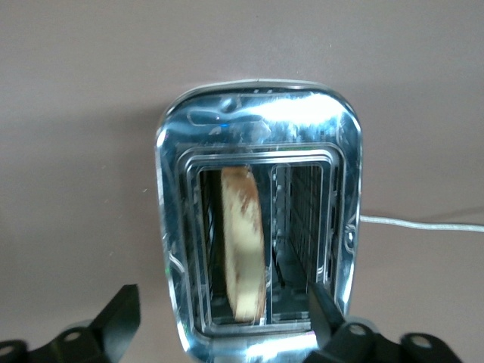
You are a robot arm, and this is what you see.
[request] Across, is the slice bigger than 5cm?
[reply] No.
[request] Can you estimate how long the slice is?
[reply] 11.1cm.
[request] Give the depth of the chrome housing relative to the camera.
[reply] 19.5cm.
